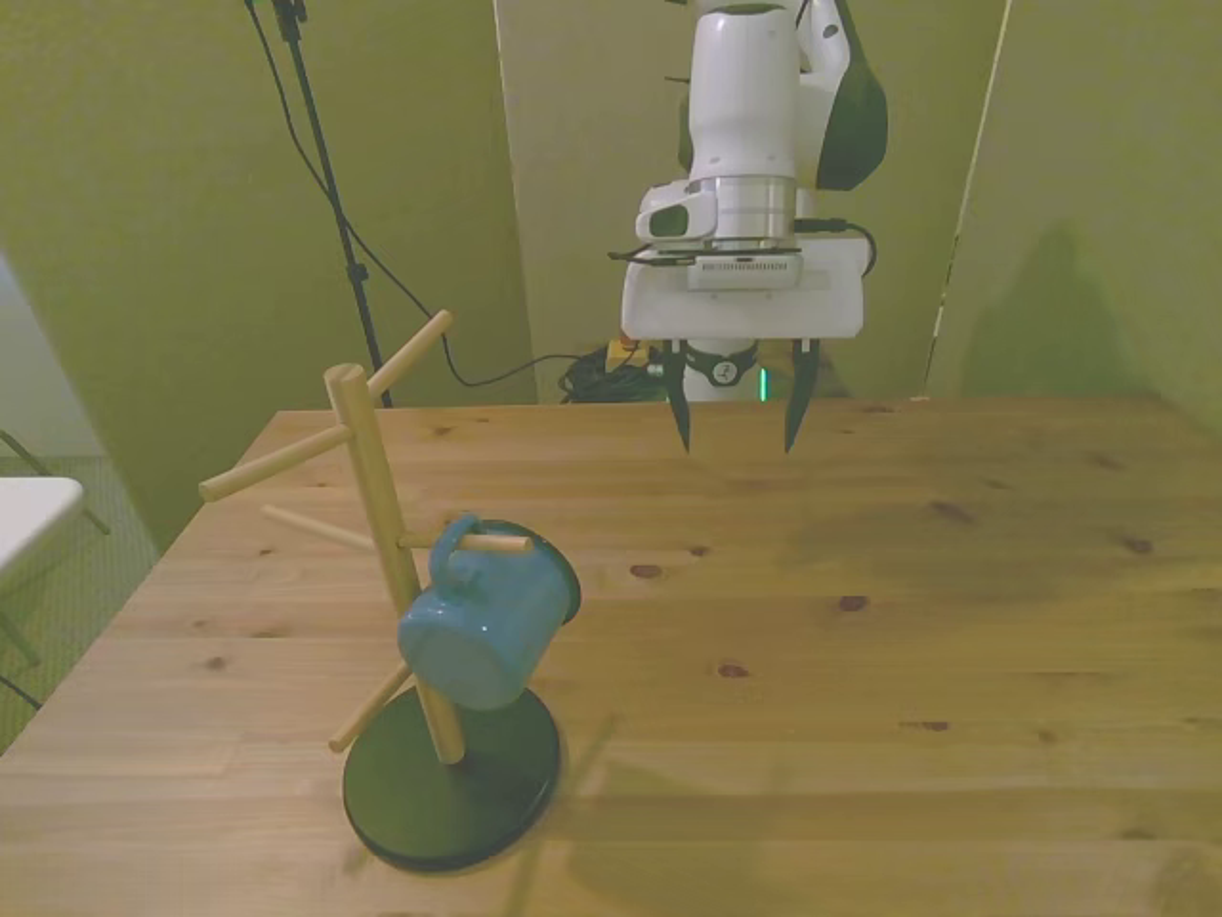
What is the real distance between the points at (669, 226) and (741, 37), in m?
0.143
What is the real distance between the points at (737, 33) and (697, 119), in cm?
6.5
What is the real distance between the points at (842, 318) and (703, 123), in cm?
19.1
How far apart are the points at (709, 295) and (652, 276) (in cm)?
5.1
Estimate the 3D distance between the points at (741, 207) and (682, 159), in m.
0.112
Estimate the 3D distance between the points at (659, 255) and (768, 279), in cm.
9.2
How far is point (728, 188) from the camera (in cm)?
58.2
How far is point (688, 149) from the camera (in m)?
0.644
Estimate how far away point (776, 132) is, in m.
0.573
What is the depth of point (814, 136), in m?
0.640
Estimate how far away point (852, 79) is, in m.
0.642
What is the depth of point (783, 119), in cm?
57.1
